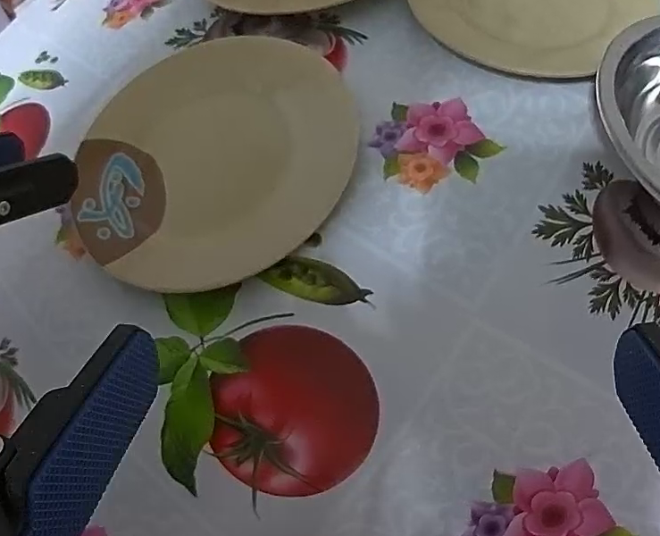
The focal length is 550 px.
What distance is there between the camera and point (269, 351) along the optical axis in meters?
0.22

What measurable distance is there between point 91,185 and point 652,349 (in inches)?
9.88

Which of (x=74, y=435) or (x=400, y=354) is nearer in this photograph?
(x=74, y=435)

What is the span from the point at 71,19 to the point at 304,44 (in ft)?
0.66

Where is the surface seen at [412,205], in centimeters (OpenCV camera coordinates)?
(3.5, -2.7, 23.4)

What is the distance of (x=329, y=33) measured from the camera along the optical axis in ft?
0.95

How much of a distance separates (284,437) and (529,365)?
95 mm

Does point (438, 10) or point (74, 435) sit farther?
point (438, 10)

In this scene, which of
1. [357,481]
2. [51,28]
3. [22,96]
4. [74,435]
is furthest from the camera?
[51,28]

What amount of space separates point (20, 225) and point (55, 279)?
0.158ft

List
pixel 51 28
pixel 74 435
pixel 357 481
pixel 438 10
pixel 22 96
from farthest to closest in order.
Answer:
pixel 51 28, pixel 22 96, pixel 438 10, pixel 357 481, pixel 74 435

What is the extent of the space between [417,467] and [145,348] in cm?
11.8

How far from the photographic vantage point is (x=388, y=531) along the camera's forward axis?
179 mm

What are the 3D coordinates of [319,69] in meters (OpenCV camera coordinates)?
(-0.006, -0.098, 0.259)

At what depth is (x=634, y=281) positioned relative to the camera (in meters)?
0.20

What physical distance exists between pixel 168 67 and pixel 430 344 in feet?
0.67

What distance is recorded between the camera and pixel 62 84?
1.038 ft

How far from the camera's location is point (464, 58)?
26.5 centimetres

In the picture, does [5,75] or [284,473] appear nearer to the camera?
[284,473]

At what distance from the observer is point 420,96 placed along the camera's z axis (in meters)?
0.26

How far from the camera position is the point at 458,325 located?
0.21 meters

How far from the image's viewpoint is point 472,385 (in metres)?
0.20

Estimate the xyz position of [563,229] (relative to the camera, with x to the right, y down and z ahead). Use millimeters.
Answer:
(98, -14, 216)
